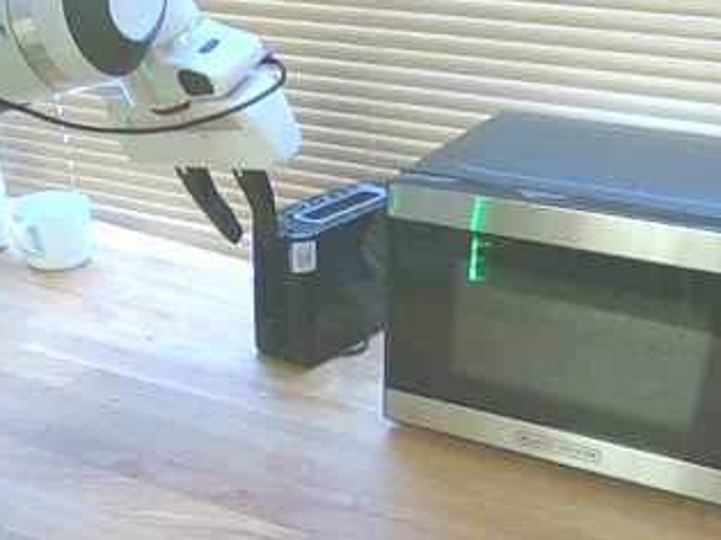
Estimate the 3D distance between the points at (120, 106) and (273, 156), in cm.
16.6
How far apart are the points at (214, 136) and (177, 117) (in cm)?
4.0
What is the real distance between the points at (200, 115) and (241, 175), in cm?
6.5
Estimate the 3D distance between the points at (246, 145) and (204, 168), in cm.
9.6
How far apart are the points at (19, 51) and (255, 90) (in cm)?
18.2
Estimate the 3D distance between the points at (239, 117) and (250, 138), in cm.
1.9
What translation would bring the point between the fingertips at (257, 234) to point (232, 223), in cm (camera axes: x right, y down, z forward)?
-2.5, -1.2, 0.2
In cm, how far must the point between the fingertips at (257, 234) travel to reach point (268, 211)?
5.0
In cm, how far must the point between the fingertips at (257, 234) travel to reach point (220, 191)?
5.4
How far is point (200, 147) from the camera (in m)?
0.803
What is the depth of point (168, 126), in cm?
80.4
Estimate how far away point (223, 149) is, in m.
0.789
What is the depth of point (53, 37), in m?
0.614
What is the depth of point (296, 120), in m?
0.763
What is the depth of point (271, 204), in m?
0.846
